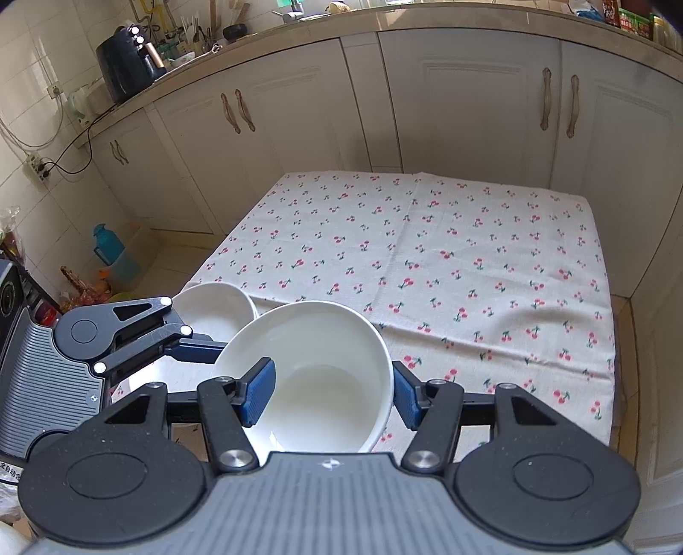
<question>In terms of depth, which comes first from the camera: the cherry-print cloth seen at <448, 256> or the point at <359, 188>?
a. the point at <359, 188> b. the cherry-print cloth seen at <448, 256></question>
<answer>b.</answer>
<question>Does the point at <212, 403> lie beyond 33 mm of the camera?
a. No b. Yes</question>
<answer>b.</answer>
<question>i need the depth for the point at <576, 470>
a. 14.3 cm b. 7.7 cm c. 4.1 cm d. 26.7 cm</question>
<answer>c.</answer>
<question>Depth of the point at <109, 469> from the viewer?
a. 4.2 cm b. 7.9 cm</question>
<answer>a.</answer>
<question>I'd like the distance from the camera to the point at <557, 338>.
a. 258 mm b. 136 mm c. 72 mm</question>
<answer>a.</answer>
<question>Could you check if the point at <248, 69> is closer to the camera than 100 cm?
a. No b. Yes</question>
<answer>b.</answer>
